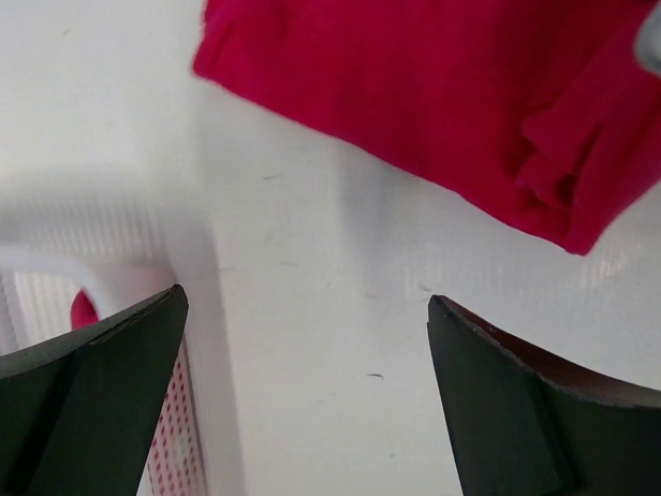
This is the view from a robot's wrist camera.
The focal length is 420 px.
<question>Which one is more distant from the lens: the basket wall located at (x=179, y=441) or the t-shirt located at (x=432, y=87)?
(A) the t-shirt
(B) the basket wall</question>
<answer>B</answer>
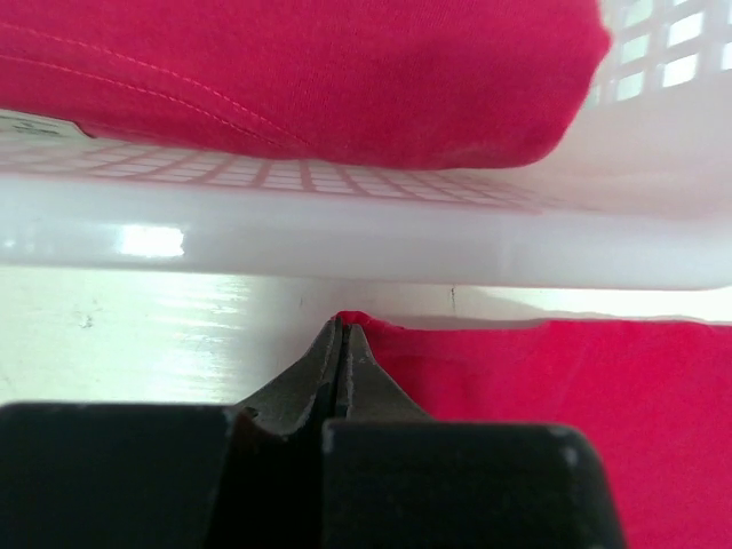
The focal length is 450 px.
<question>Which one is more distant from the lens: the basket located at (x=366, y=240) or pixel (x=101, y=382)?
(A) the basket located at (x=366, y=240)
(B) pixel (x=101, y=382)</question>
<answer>B</answer>
